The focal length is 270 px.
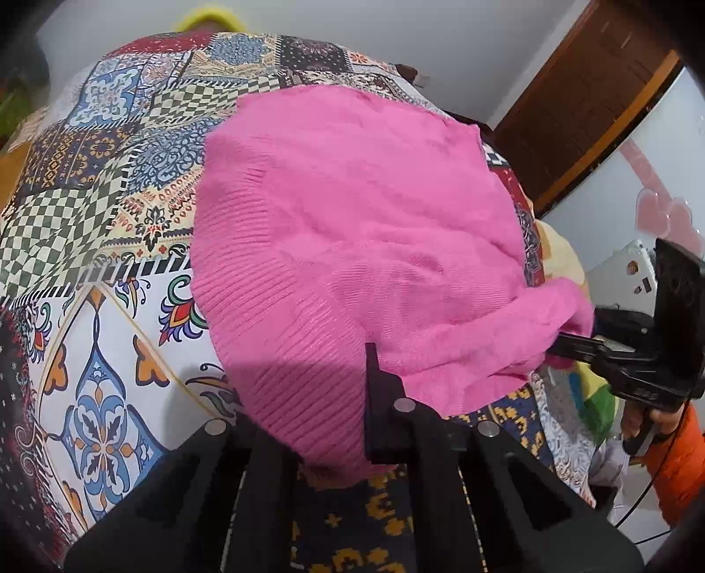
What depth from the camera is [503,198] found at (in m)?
0.225

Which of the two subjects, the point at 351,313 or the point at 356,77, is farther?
the point at 356,77

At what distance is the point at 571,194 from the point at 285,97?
4.506 ft

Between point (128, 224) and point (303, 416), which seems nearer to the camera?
point (303, 416)

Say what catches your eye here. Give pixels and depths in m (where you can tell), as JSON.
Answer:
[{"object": "pink knit garment", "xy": [353, 229], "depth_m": 0.151}, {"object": "patterned patchwork bedspread", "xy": [110, 185]}, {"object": "wooden door", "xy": [586, 110]}]

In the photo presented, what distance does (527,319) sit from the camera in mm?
143

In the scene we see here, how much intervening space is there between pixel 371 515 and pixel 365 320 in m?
0.090

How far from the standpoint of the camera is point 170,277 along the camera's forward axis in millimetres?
131

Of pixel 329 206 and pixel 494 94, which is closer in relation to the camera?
pixel 329 206

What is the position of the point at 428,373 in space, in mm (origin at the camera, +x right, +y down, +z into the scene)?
(38, 44, 126)

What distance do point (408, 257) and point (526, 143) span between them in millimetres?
2169

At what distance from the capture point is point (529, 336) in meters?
0.138

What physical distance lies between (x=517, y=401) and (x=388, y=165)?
0.619 feet

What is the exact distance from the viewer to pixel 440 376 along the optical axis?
12.7cm

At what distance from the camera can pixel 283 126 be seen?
0.172 meters

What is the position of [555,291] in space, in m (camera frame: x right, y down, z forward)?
(0.143, 0.005, 0.153)

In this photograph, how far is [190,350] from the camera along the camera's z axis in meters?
0.111

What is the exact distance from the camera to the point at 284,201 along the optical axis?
0.460 feet
